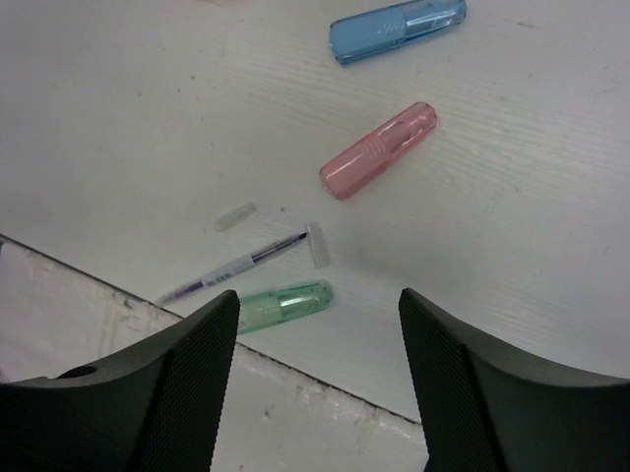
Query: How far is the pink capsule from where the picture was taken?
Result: The pink capsule appears at a camera distance of 255 mm.
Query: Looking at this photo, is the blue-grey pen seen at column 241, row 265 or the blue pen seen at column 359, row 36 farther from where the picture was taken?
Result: When the blue-grey pen seen at column 241, row 265 and the blue pen seen at column 359, row 36 are compared by camera distance, the farther is the blue-grey pen.
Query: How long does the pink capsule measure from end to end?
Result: Tip to tip, the pink capsule measures about 85 mm.
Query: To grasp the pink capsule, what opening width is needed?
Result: To fit around the pink capsule, the fingers should spread 24 mm.
